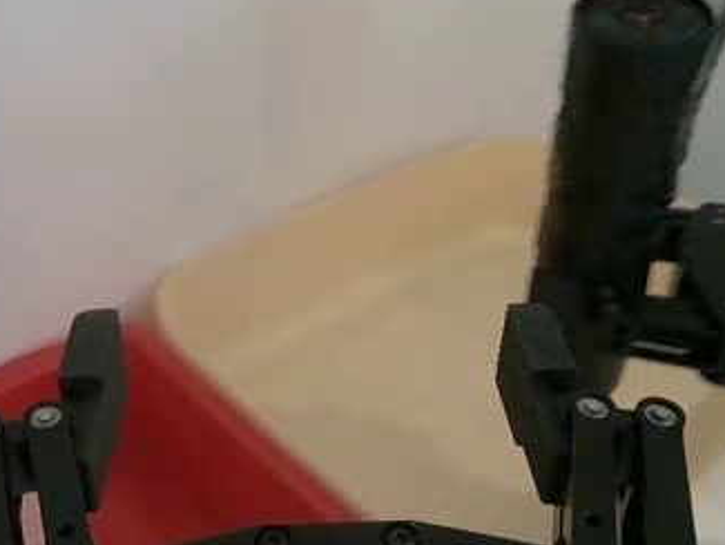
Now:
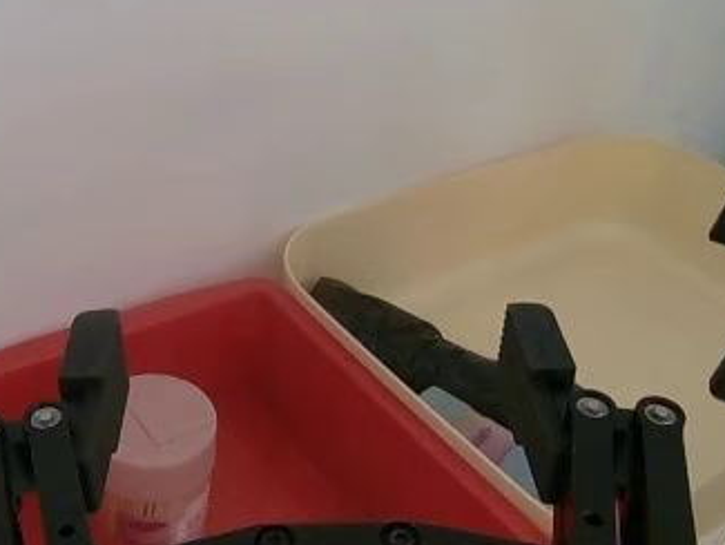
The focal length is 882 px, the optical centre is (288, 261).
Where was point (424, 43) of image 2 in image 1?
[288, 67]
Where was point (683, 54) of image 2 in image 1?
[561, 51]
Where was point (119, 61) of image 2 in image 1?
out of view
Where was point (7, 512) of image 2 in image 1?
on the gripper
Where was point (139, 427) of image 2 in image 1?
out of view
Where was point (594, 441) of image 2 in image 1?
on the gripper
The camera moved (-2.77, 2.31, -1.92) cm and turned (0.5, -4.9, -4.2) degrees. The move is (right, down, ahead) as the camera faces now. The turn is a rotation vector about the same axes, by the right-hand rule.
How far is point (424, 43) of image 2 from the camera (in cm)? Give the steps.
Same point in image 1: (288, 67)
Lens distortion: small
Corrected for the turn = (288, 67) rotated by (-0.5, 4.9, 4.2) degrees = (377, 78)
Shift in x = 377 - 424 = -47 px
Pixels from centre = 377 - 288 = 89 px
Depth = (focal length * move right - pixels from centre * move ahead) / shift = (882 * (-2.77) - 89 * (-1.92)) / (-47) = (-2443.14 - (-170.88)) / (-47) = -2272.26 / (-47) = 48.3 cm
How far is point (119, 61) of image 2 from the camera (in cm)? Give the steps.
Same point in image 1: out of view, so can't triangulate
Depth by eye ~ 35.1 cm
